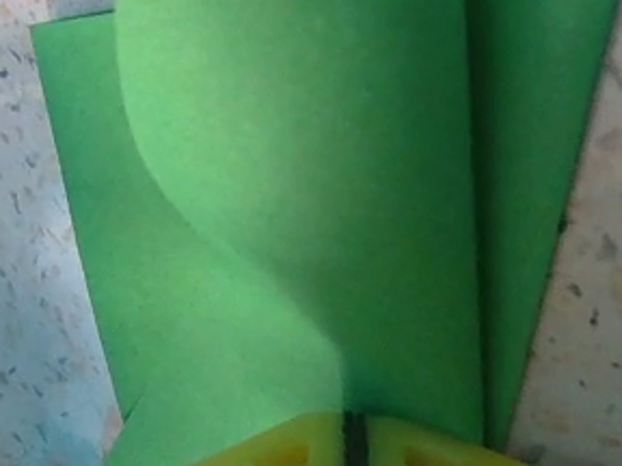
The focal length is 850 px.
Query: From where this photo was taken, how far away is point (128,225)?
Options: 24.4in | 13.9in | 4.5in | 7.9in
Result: 4.5in
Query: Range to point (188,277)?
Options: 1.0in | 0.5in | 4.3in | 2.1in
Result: 4.3in
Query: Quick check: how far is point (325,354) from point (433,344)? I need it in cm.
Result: 1.6cm
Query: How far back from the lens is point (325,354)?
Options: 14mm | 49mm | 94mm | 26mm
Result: 94mm
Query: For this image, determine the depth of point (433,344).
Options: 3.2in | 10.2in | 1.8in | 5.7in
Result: 3.2in
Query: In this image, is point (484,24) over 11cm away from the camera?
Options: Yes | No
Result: No
